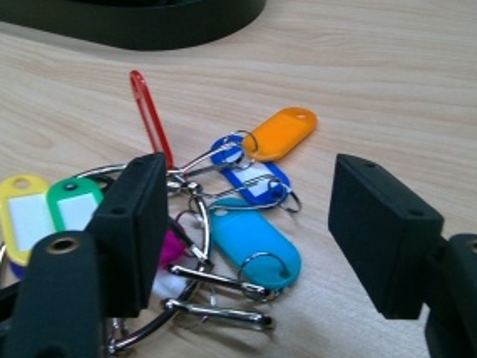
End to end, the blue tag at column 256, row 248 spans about 41mm.
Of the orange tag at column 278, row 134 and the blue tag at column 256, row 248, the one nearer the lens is the blue tag.
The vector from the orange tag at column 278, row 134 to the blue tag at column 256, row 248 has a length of 64mm.
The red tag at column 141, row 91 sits 158mm from the camera.
